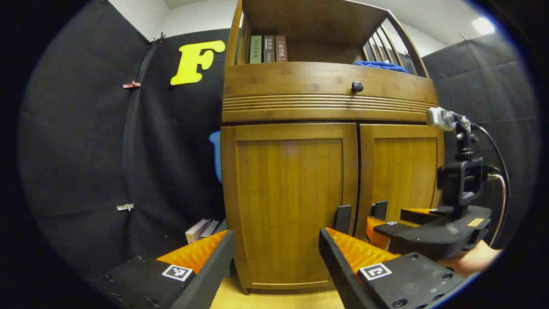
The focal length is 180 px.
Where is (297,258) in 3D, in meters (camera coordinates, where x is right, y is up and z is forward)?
(0.019, -0.098, 0.121)

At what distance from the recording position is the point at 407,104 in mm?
109

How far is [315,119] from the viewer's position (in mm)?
115

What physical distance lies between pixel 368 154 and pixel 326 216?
0.197ft

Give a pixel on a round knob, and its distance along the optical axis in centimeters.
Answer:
(357, 87), 10.6 centimeters

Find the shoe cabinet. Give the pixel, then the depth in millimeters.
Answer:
(329, 93), 113 millimeters

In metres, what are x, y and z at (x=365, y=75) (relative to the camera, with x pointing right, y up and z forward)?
(0.071, 0.069, 0.111)

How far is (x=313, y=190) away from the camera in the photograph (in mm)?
118

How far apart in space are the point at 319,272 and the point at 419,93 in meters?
0.20

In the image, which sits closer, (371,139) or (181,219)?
(371,139)

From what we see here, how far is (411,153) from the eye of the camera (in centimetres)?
11.2

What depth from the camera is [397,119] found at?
4.36 inches

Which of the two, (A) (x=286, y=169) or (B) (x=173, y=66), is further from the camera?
(B) (x=173, y=66)

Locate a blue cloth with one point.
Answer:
(380, 66)

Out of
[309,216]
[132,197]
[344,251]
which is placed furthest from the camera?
[132,197]

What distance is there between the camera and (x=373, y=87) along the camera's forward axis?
11.1 centimetres

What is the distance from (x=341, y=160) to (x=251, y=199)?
70 millimetres

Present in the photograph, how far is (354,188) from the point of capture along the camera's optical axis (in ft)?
0.38

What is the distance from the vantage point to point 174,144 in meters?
0.27

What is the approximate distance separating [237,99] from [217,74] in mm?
214
